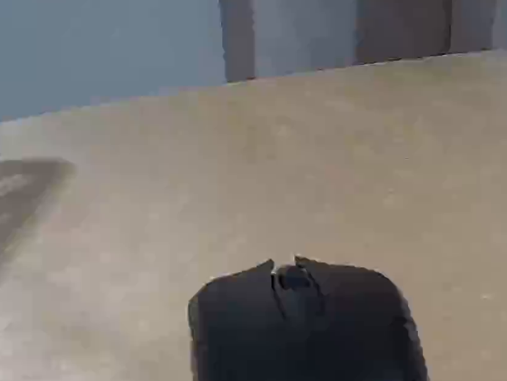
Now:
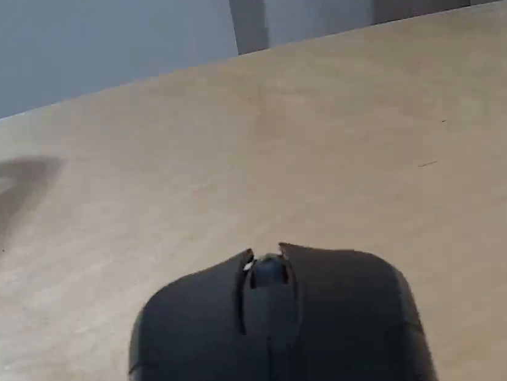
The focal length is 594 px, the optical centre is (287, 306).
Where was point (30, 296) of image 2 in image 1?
[53, 277]
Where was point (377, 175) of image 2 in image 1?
[355, 199]
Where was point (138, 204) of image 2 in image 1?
[146, 208]
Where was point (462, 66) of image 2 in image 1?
[434, 110]
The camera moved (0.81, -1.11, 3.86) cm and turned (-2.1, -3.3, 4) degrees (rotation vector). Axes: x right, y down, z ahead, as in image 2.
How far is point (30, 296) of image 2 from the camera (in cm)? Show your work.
Match in image 1: (53, 277)
Lens distortion: small
Without the rotation = (53, 277) rotated by (2.1, 3.3, -4) degrees = (89, 271)
Parallax in x = 89 - 30 = 59 px
Pixels from centre = 89 - 287 = -198 px
Depth = (focal length * move right - pixels from centre * move ahead) / parallax = (594 * 0.81 - (-198) * 3.86) / 59 = (481.14 - (-764.28)) / 59 = 1245.42 / 59 = 21.1 cm
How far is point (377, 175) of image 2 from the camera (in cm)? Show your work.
Match in image 1: (355, 199)
Lens distortion: small
Without the rotation = (355, 199) rotated by (2.1, 3.3, -4) degrees = (382, 170)
Parallax in x = 382 - 377 = 5 px, too small to triangulate
Depth by eye ≈ 24.8 cm
